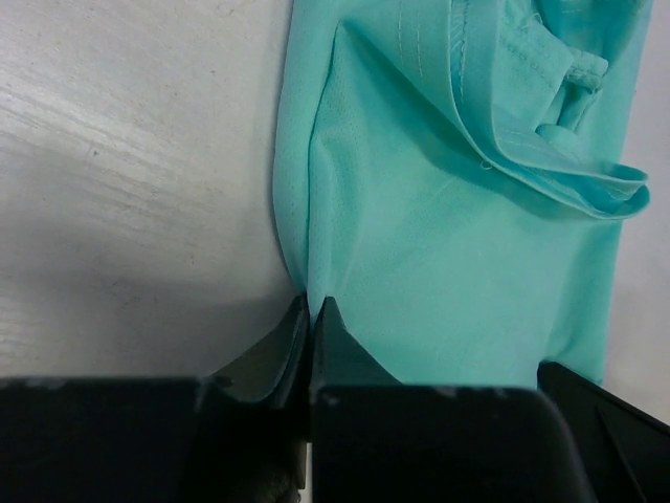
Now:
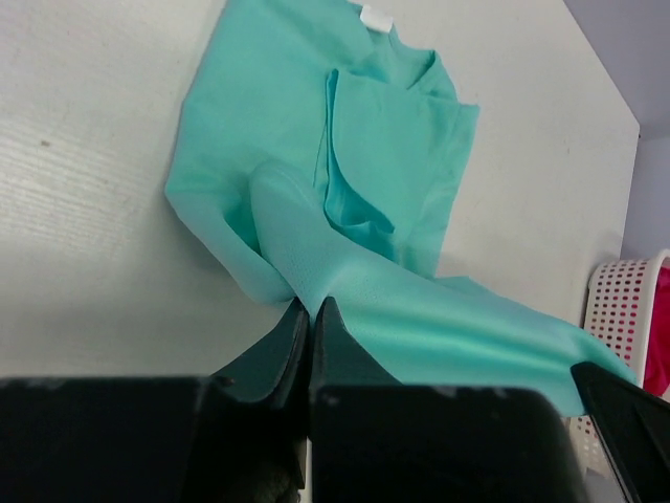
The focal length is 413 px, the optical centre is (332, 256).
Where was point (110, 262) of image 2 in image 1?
hidden
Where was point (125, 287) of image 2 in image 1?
hidden
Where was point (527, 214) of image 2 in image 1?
[661, 255]
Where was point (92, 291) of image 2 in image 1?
hidden
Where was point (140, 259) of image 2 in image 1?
hidden
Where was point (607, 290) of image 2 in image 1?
out of view
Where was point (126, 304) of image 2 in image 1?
hidden
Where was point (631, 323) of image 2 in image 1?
out of view
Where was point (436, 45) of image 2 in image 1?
hidden
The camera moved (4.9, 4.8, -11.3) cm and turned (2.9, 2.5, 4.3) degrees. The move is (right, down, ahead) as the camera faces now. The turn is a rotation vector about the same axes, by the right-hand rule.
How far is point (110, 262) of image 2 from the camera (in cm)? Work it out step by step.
In image 1: hidden, so can't triangulate
Estimated depth ~ 22.3 cm
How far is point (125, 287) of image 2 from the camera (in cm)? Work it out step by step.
In image 1: hidden, so can't triangulate
Estimated depth ~ 22.8 cm
